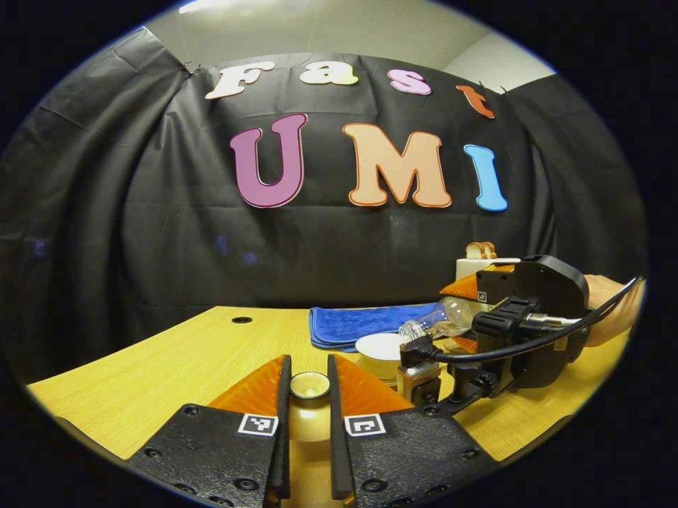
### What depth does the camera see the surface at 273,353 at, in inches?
about 12.5 inches

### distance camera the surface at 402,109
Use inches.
about 25.4 inches

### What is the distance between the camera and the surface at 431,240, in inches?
about 25.6 inches

